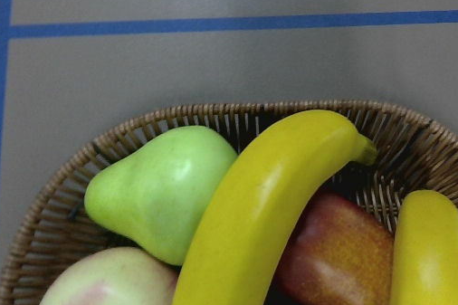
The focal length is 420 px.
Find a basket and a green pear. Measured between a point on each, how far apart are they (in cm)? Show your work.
Basket: at (423, 155), depth ≈ 26.6 cm
Green pear: at (151, 197), depth ≈ 20.7 cm
Offset across the image ≈ 15.6 cm
Depth offset = 26.6 - 20.7 = 5.9 cm
Straight-line distance = √(offset across the image² + depth offset²) = √(15.6² + 5.9²) = 16.7 cm
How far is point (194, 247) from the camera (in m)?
0.18
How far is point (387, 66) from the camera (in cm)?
31.0
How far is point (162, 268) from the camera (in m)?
0.21
